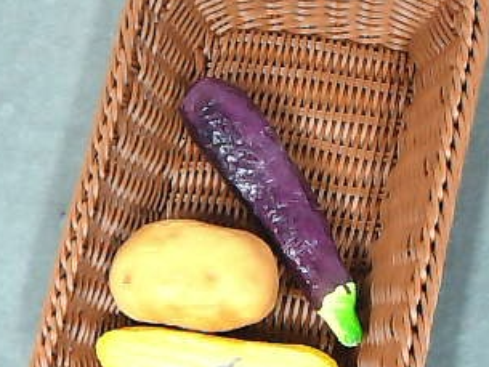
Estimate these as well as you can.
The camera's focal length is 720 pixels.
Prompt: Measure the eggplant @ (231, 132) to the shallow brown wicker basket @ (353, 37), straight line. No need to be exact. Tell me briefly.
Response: Close to 104 millimeters.

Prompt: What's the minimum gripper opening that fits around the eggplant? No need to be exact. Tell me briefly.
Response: Maybe 31 millimeters.

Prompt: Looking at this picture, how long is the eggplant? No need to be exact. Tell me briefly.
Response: Approximately 151 millimeters.

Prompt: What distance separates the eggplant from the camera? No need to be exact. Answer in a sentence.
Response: It's about 395 millimeters away.

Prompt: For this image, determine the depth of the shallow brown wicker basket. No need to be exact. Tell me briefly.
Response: About 434 millimeters.

